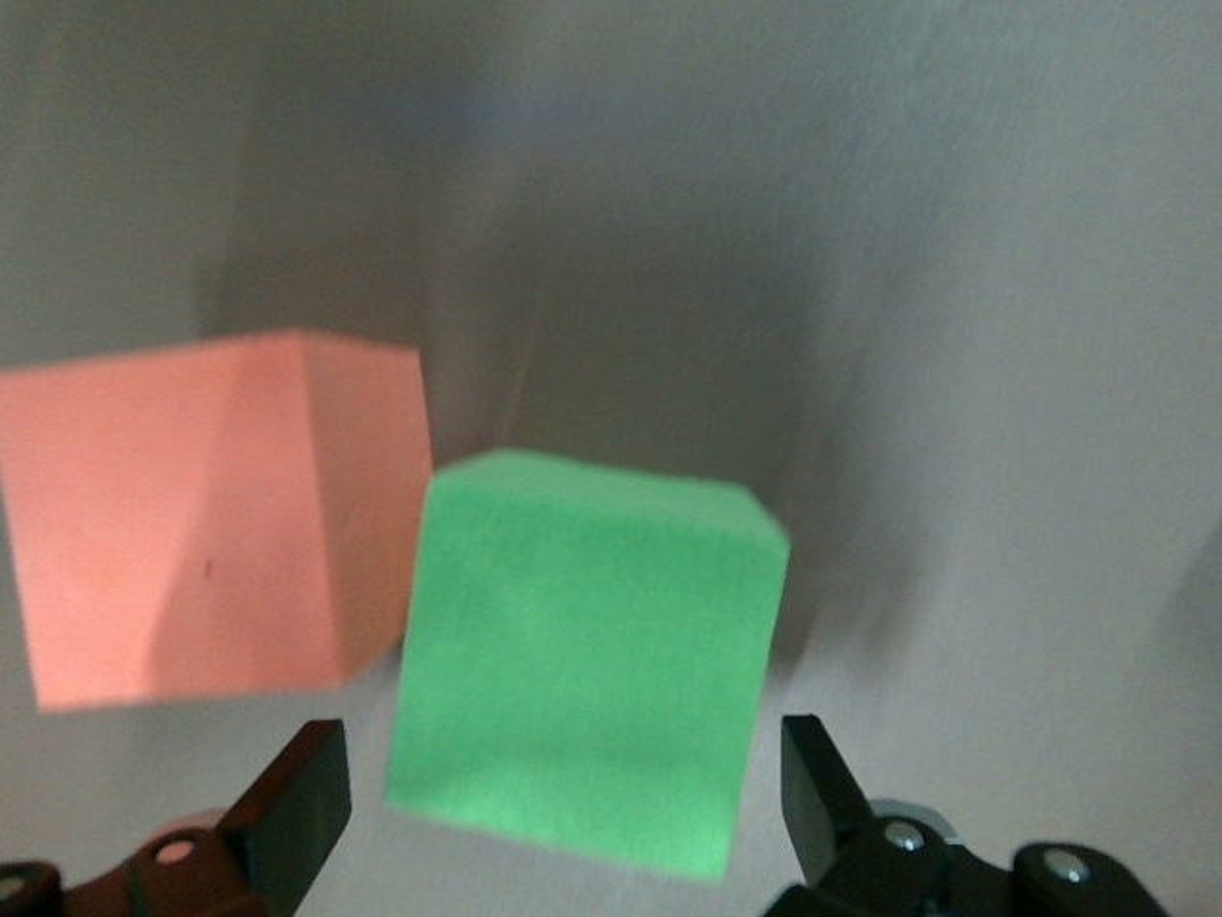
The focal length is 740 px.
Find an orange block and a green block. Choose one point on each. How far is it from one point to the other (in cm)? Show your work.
Orange block: at (210, 547), depth ≈ 12.5 cm
Green block: at (583, 658), depth ≈ 11.9 cm
Difference in the image plane ≈ 6.6 cm
Depth difference = 12.5 − 11.9 = 0.6 cm
Distance = √(difference in the image plane² + depth difference²) = √(6.6² + 0.6²) = 6.6 cm
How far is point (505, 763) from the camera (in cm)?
12.1
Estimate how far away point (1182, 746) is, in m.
0.17
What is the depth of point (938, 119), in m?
0.17
